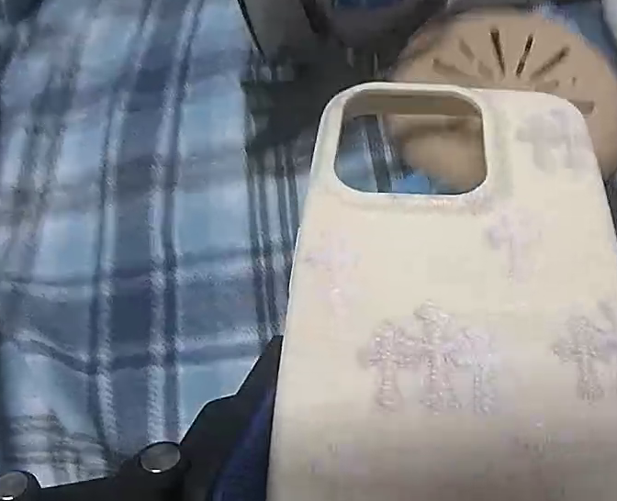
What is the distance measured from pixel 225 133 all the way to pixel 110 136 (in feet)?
0.169

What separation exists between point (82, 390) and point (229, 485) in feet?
0.331

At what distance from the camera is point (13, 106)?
0.236m

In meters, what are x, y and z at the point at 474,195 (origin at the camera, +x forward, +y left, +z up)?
(0.122, -0.037, 0.012)

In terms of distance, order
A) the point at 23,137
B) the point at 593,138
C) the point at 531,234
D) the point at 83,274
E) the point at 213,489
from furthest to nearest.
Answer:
the point at 23,137, the point at 83,274, the point at 593,138, the point at 531,234, the point at 213,489

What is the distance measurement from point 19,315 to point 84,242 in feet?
0.119

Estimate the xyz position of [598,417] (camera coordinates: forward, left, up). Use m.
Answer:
(0.088, -0.049, -0.031)

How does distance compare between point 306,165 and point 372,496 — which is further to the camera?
point 306,165

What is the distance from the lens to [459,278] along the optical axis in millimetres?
110

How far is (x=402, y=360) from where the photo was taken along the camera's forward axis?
0.101m

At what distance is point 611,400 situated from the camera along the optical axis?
89mm

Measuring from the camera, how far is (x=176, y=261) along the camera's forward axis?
18.3 cm

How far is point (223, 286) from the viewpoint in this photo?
0.575 ft

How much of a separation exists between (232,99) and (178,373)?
0.104 m

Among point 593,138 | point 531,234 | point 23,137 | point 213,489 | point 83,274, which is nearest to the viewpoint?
point 213,489

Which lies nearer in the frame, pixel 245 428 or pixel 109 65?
pixel 245 428

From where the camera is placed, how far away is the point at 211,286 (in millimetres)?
176

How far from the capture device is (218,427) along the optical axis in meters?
0.093

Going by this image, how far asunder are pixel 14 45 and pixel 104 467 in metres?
0.215

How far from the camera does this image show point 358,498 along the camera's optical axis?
0.087m

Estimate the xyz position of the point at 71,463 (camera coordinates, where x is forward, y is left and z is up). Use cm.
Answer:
(15.3, 7.6, -6.4)

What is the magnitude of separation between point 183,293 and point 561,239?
0.380ft
